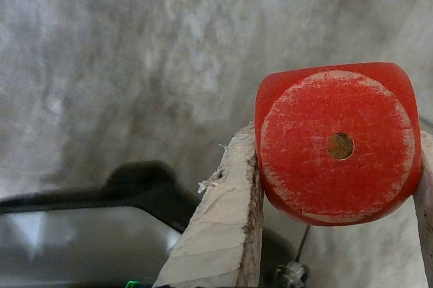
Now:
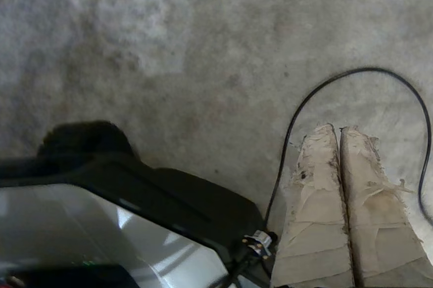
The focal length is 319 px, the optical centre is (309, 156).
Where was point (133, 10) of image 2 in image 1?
[192, 68]
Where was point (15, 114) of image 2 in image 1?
[88, 156]
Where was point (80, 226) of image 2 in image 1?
[137, 245]
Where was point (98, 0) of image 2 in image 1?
[165, 61]
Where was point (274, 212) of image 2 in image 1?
[307, 252]
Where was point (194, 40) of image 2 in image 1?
[240, 91]
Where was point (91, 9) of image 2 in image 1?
[159, 68]
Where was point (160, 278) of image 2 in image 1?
out of view
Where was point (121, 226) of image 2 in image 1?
[172, 247]
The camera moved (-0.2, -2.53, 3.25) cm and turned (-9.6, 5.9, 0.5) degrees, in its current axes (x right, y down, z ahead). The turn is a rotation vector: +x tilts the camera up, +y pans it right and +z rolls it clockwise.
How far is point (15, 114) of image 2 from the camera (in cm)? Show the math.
In image 1: (88, 156)
Lens distortion: small
With the camera's turn undone = (88, 156) rotated by (9.6, -5.9, -0.5) degrees = (31, 102)
Parallax in x = 31 − 15 = 16 px
Pixels from centre = 31 − 309 = -278 px
Depth = (focal length × move right − pixels from centre × move ahead) / parallax = (319 × (-0.2) − (-278) × 3.25) / 16 = (-63.8 − (-903.5)) / 16 = 839.7 / 16 = 52.5 cm
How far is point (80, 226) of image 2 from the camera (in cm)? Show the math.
In image 1: (137, 245)
Lens distortion: small
With the camera's turn undone = (137, 245) rotated by (9.6, -5.9, -0.5) degrees = (99, 195)
Parallax in y = 195 − 226 = -31 px
Pixels from centre = 195 − 156 = 39 px
Depth = (focal length × move down − pixels from centre × move ahead) / parallax = (319 × (-2.53) − 39 × 3.25) / (-31) = (-807.07 − 126.75) / (-31) = -933.82 / (-31) = 30.1 cm
